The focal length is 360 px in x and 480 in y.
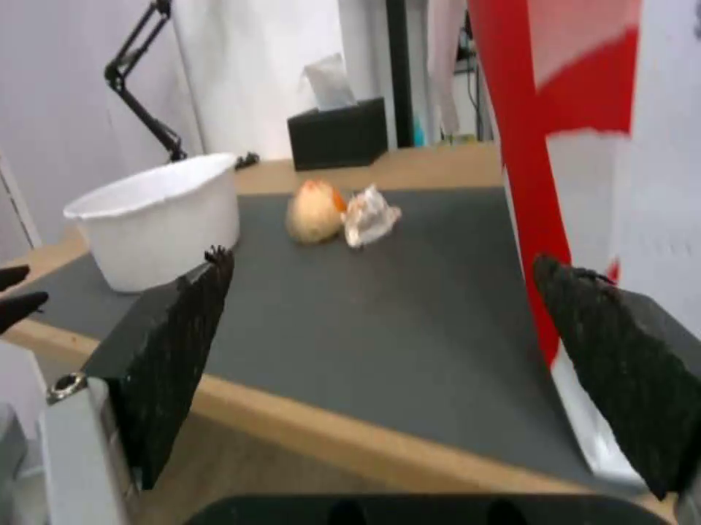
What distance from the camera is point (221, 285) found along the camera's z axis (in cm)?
11.4

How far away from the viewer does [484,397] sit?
250 mm

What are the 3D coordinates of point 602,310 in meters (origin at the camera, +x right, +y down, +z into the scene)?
(0.063, 0.009, 0.089)

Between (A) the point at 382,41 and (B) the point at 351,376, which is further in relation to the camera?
(A) the point at 382,41

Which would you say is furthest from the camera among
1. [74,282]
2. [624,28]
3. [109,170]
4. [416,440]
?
[109,170]

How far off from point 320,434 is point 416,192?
402 mm

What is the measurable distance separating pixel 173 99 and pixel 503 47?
111.3 centimetres

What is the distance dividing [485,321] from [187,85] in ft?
3.44

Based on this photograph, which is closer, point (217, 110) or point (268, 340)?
point (268, 340)

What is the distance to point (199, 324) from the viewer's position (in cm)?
10.0

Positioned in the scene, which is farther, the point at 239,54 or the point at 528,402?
the point at 239,54

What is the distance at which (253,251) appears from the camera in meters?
0.52

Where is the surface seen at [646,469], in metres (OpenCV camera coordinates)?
(0.065, 0.034, 0.078)

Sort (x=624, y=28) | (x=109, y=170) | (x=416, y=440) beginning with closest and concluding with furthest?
(x=624, y=28)
(x=416, y=440)
(x=109, y=170)

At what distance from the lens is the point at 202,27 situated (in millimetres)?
994

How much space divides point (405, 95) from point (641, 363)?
3.125ft

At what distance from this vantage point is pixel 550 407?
23.0cm

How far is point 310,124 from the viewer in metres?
0.80

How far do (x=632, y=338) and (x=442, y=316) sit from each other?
9.94 inches

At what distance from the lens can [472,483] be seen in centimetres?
20.4

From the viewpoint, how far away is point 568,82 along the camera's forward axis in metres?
0.16

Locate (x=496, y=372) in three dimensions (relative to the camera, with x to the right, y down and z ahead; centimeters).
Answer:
(10.9, 6.1, 26.5)

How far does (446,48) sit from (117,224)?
1.292 feet
